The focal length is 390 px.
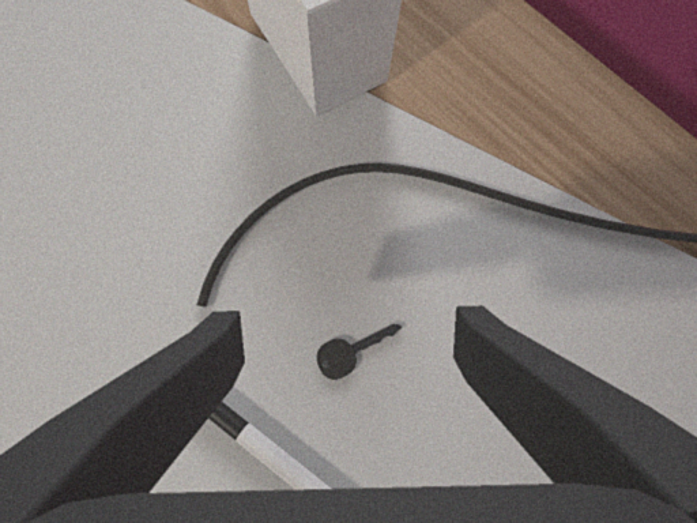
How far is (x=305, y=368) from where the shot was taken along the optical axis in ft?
0.641

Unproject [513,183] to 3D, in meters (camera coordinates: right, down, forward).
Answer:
(0.095, -0.045, 0.224)

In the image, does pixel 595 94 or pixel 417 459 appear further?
pixel 595 94

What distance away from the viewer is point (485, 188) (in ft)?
0.712

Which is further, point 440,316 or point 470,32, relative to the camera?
point 470,32

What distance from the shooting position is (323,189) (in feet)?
0.722

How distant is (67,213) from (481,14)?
281mm

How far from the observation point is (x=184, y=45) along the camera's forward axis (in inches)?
9.53

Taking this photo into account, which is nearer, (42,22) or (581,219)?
(581,219)

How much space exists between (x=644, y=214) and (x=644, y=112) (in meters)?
0.069

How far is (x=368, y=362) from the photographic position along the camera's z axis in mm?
197

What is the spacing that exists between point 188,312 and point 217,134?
0.104 m

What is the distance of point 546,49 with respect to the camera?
0.821 feet

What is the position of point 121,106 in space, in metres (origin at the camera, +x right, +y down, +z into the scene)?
(-0.134, -0.091, 0.230)

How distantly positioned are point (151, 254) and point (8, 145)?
109 mm

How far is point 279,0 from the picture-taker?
0.185 metres

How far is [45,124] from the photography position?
0.741 feet
